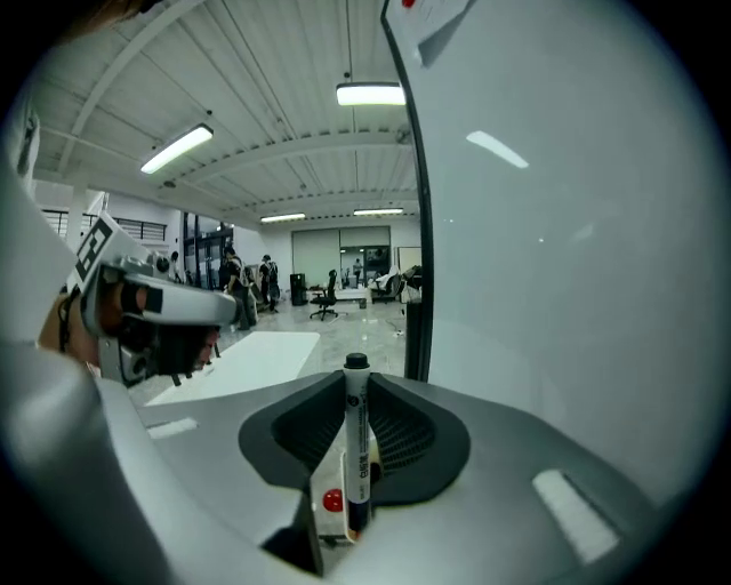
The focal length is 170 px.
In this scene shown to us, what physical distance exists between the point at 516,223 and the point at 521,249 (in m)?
0.013

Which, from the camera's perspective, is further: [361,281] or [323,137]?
[361,281]

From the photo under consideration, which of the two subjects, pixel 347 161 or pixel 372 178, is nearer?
pixel 347 161

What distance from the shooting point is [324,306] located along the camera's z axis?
370.9 cm

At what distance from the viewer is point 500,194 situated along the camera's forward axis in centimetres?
7.2

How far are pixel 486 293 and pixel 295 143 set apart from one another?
2513 millimetres

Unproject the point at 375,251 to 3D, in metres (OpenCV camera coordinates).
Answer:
(0.261, -0.948, 4.222)

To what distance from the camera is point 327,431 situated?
0.078m

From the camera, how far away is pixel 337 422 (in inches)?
3.59

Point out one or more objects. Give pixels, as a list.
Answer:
- marker (355, 451)

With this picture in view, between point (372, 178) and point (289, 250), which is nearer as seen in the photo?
point (372, 178)

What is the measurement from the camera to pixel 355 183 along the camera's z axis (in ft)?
9.673

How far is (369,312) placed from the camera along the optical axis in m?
3.876

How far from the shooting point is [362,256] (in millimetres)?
4225

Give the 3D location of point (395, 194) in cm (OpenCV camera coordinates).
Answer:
(65.7, -201.7, 335.6)

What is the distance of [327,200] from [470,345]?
390.6 centimetres

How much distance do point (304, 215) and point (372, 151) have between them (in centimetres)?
225.3

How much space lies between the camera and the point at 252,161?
1.657 m
